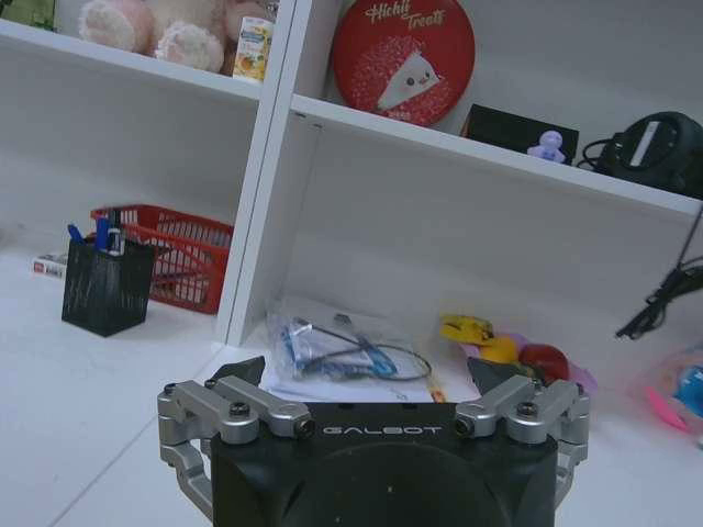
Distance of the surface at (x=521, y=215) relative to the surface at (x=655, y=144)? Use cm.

24.3 centimetres

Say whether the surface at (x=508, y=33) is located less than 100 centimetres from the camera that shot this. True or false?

true

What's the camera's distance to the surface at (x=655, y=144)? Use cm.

52.7 centimetres

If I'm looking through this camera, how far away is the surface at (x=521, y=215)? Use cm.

74.9 centimetres

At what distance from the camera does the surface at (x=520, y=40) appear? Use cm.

68.6 centimetres

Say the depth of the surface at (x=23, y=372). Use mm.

432 millimetres

